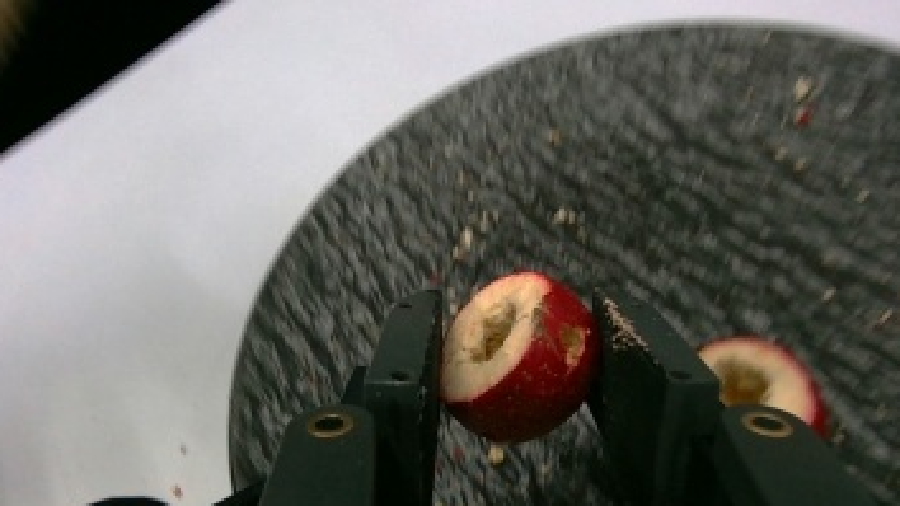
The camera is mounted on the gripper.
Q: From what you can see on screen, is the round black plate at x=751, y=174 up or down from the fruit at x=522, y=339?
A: Up.
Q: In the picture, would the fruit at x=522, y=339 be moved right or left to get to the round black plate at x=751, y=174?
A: Right.
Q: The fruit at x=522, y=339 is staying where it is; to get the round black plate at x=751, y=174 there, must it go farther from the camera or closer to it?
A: Closer.
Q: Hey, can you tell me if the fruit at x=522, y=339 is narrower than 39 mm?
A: Yes.
